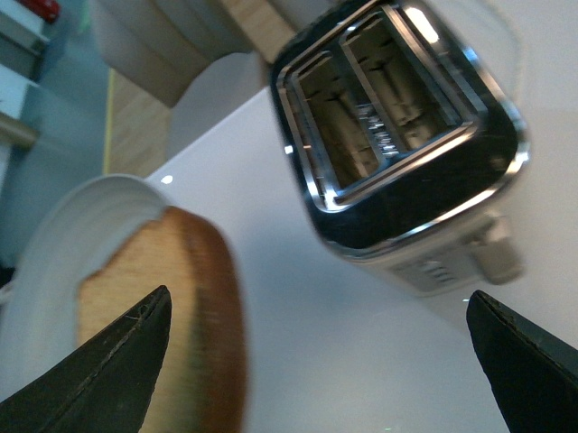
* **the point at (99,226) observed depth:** 271 mm.
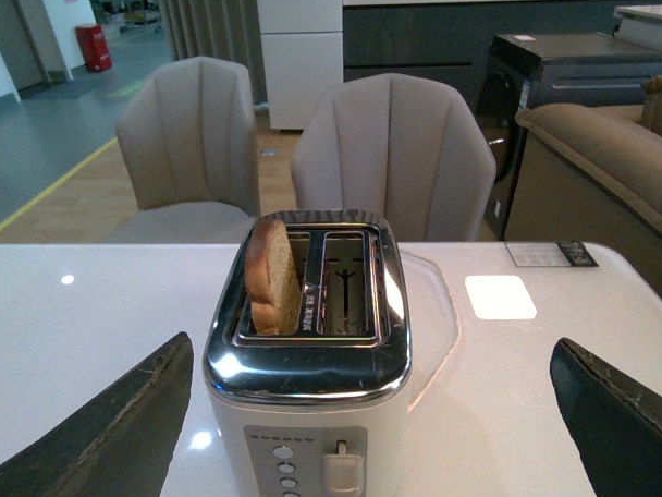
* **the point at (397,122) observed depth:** 1097 mm.
